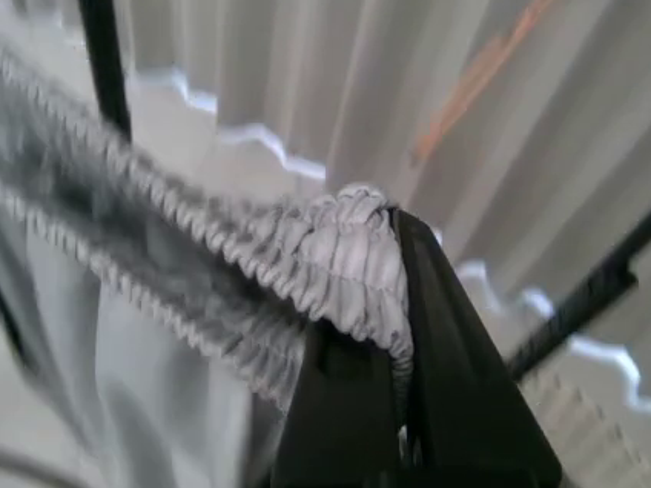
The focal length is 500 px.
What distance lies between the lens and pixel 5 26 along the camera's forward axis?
1725 mm

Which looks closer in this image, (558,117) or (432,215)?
(558,117)

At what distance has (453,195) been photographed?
1.299 metres

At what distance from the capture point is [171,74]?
1.681 metres

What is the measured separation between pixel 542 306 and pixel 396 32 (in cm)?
80.7

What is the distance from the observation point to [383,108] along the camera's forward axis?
126.1cm

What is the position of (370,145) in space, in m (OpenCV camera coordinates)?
(0.125, -0.271, 1.351)

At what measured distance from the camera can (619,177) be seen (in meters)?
0.985

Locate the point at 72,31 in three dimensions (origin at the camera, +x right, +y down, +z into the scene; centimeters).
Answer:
(-88.5, -74.7, 174.6)

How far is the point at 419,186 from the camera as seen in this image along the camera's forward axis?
1.321 metres

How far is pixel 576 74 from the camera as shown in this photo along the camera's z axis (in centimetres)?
92.9

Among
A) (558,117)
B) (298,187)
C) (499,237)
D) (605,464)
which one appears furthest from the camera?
(298,187)

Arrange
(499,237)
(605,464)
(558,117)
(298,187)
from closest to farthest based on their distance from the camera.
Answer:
(605,464), (558,117), (499,237), (298,187)

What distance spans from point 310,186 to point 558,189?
70.5cm

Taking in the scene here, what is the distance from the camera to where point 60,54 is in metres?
1.690

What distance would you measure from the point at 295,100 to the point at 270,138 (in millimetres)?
199

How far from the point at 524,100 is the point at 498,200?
246mm

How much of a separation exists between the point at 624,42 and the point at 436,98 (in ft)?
1.317

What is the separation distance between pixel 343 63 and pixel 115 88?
0.646 meters

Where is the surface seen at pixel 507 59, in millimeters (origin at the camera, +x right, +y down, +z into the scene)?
(383, -389, 1021)

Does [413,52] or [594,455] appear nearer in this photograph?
[594,455]

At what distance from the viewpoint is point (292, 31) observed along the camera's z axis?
1283 mm

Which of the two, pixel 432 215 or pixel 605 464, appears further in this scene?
pixel 432 215
